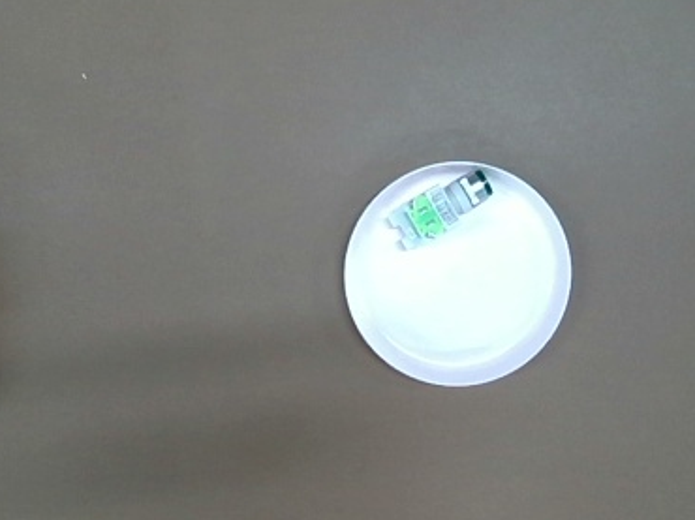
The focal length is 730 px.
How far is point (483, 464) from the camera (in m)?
0.62
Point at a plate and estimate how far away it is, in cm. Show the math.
Position in the image: (457, 308)
Endpoints: (344, 274), (570, 274)
Span in the image = 570 − 344 = 226 px
Actual span ≈ 18.4 cm
Distance from the camera = focal length × actual span ÷ span in the image = 730 × 18.4 ÷ 226 = 59.4 cm
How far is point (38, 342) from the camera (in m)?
0.63
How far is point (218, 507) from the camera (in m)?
0.64
